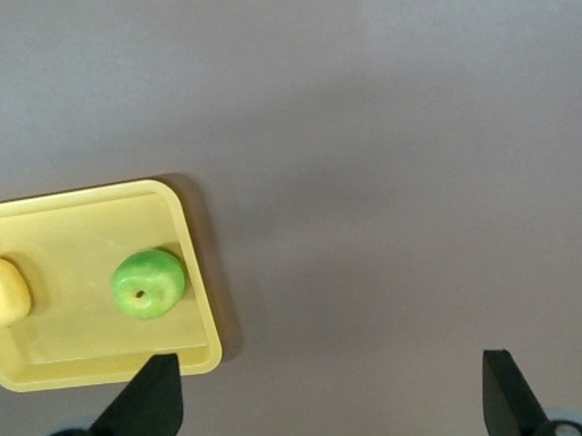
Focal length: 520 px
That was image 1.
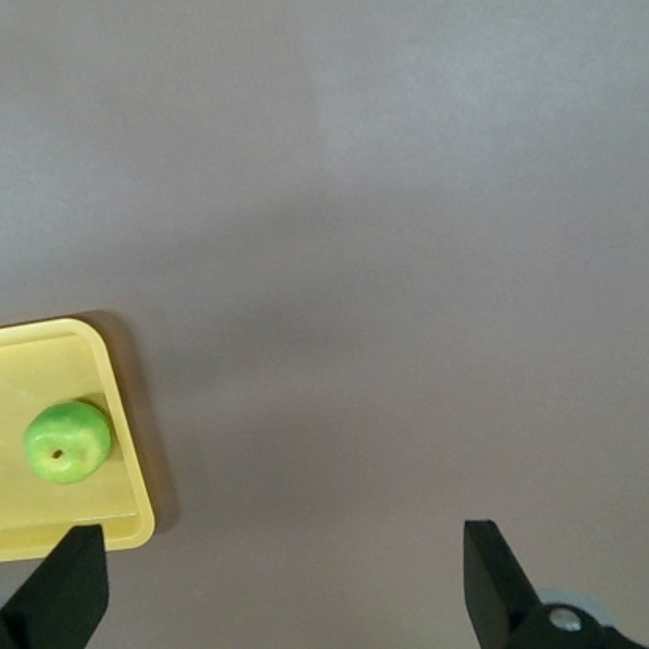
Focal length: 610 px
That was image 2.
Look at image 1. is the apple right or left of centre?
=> left
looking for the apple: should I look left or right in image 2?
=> left
